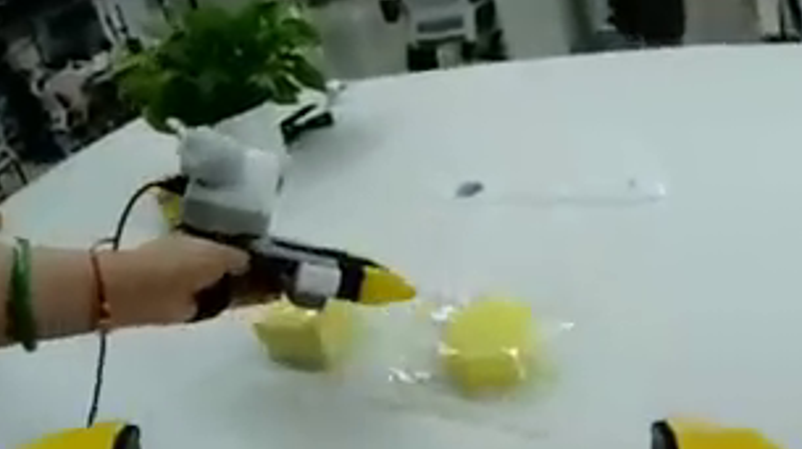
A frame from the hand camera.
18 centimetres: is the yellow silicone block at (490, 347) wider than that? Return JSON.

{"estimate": false}

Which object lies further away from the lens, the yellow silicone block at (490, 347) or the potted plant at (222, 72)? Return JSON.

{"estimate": "potted plant"}

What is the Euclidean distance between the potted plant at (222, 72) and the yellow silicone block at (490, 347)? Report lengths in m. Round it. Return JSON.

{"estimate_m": 0.67}

